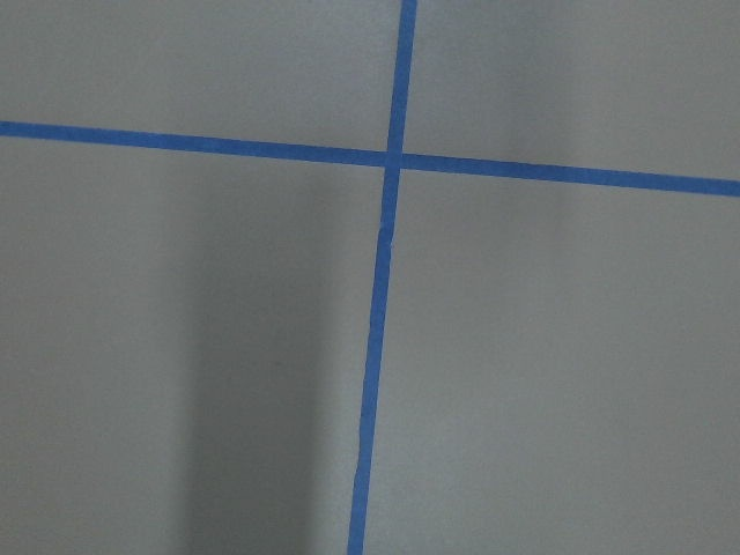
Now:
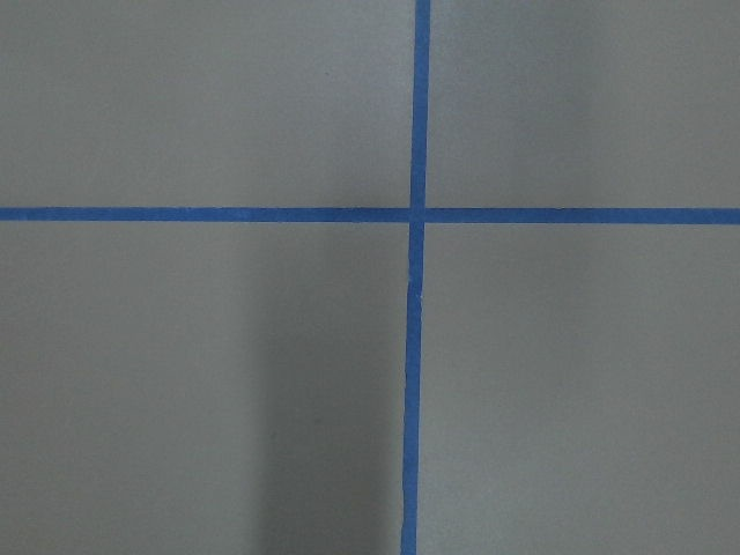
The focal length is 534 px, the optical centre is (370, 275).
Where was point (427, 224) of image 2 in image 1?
[403, 170]
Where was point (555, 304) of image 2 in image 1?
[523, 260]
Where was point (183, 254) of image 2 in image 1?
[143, 182]
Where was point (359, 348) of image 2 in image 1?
[324, 292]
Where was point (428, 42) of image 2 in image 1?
out of view
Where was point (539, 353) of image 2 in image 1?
[503, 307]
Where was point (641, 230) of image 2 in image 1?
[611, 193]
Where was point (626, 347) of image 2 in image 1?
[586, 306]
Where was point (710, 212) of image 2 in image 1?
[677, 179]
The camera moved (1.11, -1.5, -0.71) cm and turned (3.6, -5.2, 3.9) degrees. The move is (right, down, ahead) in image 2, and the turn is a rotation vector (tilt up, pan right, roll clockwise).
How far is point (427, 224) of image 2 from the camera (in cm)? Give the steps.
Same point in image 1: (403, 170)
Lens distortion: small
Without the rotation = (403, 170) rotated by (-3.6, 5.2, -3.9) degrees = (445, 200)
Parallax in y = 200 − 224 = -24 px
Pixels from centre = 200 − 275 = -75 px
Depth = (focal length × move down − pixels from centre × move ahead) ÷ parallax = (534 × (-1.5) − (-75) × (-0.71)) ÷ (-24) = (-801 − 53.25) ÷ (-24) = -854.25 ÷ (-24) = 35.6 cm
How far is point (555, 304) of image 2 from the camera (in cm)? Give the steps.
Same point in image 1: (523, 260)
Lens distortion: small
Without the rotation = (523, 260) rotated by (-3.6, 5.2, -3.9) degrees = (577, 281)
Parallax in y = 281 − 304 = -23 px
Pixels from centre = 281 − 275 = 6 px
Depth = (focal length × move down − pixels from centre × move ahead) ÷ parallax = (534 × (-1.5) − 6 × (-0.71)) ÷ (-23) = (-801 − (-4.26)) ÷ (-23) = -796.74 ÷ (-23) = 34.6 cm
